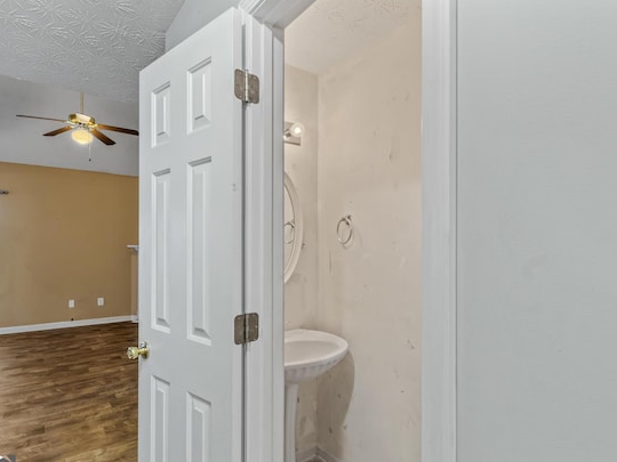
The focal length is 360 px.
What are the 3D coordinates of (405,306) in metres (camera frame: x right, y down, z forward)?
(0.50, 0.39, 1.84)

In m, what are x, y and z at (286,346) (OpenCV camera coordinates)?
(-0.13, 0.66, 2.06)

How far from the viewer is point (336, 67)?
2.23 m

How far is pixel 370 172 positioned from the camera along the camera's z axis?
204cm

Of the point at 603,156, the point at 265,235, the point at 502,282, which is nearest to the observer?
the point at 603,156

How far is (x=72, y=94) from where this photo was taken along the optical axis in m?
4.87

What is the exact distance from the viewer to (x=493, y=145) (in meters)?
0.56

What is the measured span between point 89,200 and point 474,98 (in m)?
6.77

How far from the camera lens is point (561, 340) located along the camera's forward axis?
479 mm

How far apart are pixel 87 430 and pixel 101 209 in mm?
4439

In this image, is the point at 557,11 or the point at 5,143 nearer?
the point at 557,11

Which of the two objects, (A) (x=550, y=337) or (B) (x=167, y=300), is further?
(B) (x=167, y=300)

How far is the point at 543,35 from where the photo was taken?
0.50 metres

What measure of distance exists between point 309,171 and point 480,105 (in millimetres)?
1787

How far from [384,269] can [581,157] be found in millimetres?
1526

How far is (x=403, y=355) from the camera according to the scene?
184 centimetres

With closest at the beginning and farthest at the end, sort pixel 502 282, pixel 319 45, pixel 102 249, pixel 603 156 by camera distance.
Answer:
pixel 603 156
pixel 502 282
pixel 319 45
pixel 102 249

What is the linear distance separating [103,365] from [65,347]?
1.09 m

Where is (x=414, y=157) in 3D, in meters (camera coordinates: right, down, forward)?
(0.53, -0.37, 1.81)

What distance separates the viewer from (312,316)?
7.63 ft

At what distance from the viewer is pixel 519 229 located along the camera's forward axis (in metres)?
0.53

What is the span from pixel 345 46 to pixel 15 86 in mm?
4706

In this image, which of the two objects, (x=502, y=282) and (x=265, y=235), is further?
(x=265, y=235)
